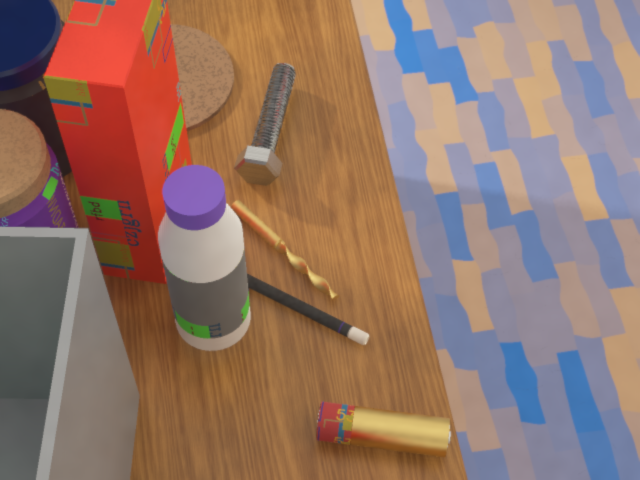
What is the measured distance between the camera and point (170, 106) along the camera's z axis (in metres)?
0.603

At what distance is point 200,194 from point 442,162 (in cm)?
97.7

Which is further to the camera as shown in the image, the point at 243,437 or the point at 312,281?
the point at 312,281

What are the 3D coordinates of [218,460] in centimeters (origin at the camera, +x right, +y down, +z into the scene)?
(-5.5, 11.9, 59.8)

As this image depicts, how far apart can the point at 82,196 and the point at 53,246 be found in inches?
4.52

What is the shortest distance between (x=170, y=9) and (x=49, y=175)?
25.4cm

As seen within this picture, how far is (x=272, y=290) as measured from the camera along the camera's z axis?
64.7cm

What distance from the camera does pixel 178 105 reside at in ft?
2.038

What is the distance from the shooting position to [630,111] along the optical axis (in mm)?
1534

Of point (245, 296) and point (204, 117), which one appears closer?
point (245, 296)

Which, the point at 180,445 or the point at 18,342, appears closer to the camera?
the point at 18,342

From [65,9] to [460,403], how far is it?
71.4 cm

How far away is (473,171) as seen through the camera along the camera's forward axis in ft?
4.843

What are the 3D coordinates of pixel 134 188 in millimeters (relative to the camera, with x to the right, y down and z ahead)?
(-96, -27, 576)

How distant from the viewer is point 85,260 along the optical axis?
0.471 m

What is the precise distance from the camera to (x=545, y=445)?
49.91 inches

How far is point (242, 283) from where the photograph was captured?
0.596 m
